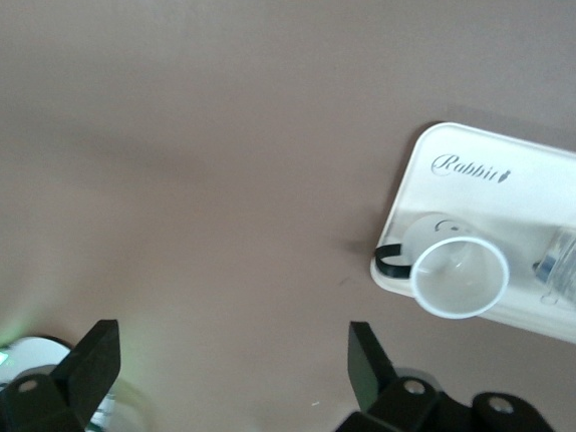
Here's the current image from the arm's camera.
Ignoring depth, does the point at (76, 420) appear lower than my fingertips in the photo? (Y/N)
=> Y.
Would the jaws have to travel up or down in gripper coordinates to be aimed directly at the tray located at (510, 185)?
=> It's up in the gripper's frame.
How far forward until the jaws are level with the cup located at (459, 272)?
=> That'd be 32.0 cm.
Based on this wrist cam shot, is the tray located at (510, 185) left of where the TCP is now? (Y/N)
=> N
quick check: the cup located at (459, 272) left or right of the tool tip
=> Hmm, right.
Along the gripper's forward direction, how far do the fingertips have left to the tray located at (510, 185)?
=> 29.4 cm in the pointing direction.
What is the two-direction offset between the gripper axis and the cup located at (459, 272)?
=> Shift 26.3 cm to the right and 6.3 cm down.
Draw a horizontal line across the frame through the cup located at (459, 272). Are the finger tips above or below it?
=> The finger tips appear below the cup located at (459, 272) in the frame.
